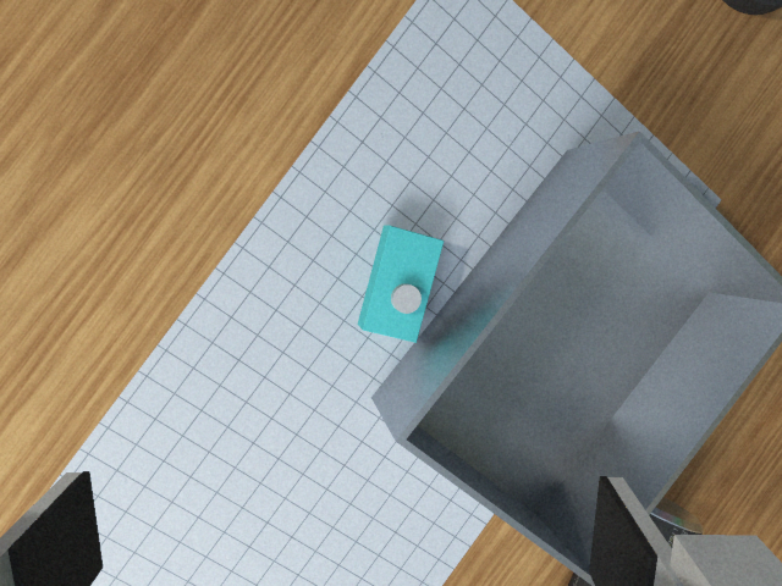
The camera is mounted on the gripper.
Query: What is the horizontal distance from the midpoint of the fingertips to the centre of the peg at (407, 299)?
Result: 7.1 cm.
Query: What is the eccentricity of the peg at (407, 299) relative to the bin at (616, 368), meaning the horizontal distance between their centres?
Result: 12.3 cm.
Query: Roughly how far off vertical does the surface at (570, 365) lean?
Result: 90 deg.
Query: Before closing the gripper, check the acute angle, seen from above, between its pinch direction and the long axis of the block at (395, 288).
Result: 75 deg.
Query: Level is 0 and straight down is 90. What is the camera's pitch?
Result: 77 deg.
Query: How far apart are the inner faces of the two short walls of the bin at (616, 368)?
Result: 21.8 cm.
